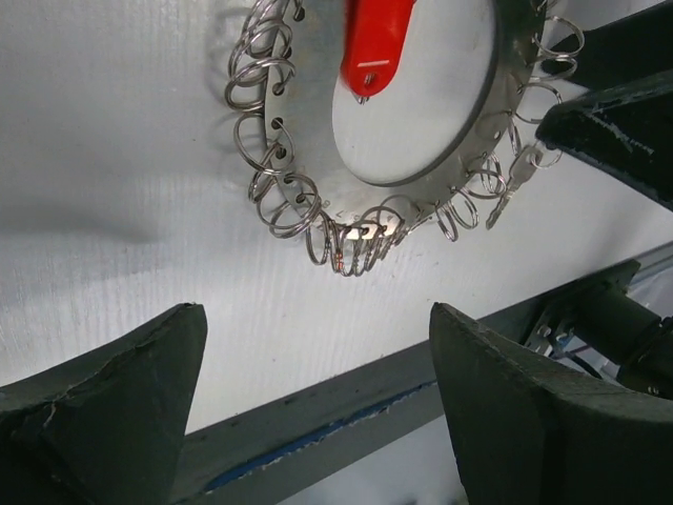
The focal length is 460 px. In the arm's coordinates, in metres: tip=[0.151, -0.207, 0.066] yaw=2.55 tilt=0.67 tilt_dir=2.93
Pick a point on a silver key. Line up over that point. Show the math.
Silver key: at (522, 170)
Going straight down, the gripper lands at: (245, 246)
Gap right in the image ≈ 0.173 m
Gap up in the image ≈ -0.014 m, after correcting for the viewing angle (in raw pixels, the point is above the landing spot)
Image right, in the arm's axes = (cos(yaw), sin(yaw)) = (cos(2.55), sin(2.55)) = (-0.830, 0.558)
Image up, in the arm's axes = (-sin(yaw), cos(yaw)) = (-0.558, -0.830)
Move = gap right × image right + gap up × image up = 0.173 × (-0.830, 0.558) + (-0.014) × (-0.558, -0.830) = (-0.136, 0.108) m
Target = tip + move = (0.151, -0.207) + (-0.136, 0.108) = (0.015, -0.099) m
Length of the move = √((-0.136)² + 0.108²) = 0.174 m
Lined up before moving (within 0.02 m)? 0.174 ≥ 0.02, so no
